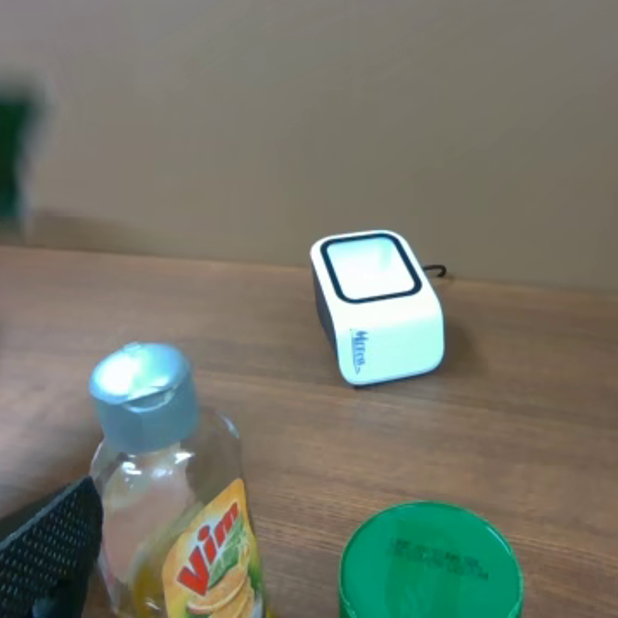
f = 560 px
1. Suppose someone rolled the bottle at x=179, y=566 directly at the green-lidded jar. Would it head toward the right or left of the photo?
Right
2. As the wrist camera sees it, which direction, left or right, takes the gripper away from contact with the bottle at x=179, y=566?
Right
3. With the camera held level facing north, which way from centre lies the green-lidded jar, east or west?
East
